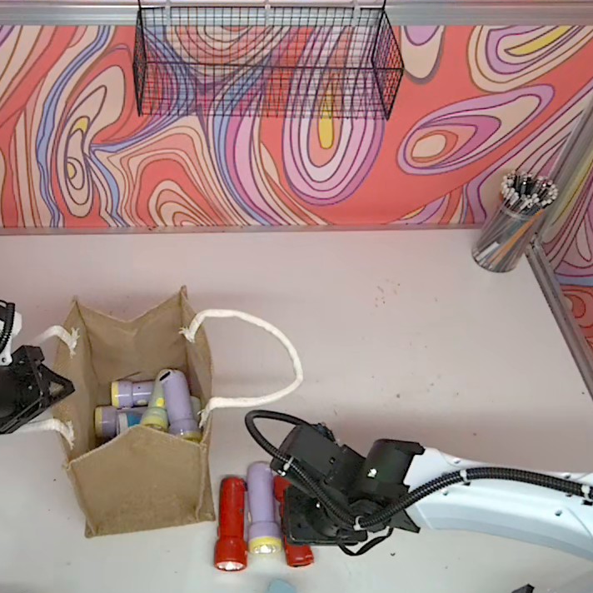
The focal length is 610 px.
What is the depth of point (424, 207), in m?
1.24
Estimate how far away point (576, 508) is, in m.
0.47
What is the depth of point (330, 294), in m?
1.13
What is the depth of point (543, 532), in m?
0.49
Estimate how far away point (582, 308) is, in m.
1.12
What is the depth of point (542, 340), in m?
1.07
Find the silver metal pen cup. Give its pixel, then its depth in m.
(525, 197), 1.031 m
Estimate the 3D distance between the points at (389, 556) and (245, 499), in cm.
21.0
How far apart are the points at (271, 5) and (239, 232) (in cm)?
48.6
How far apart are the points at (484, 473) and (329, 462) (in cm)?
16.3
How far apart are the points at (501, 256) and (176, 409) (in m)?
0.69
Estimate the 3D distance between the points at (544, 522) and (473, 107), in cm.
77.4
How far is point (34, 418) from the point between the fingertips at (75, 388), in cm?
7.8
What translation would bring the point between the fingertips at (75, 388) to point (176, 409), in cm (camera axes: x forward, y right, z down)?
9.1, 12.1, 4.4
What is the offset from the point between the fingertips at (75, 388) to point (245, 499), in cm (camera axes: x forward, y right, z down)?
10.9, 21.7, 17.6
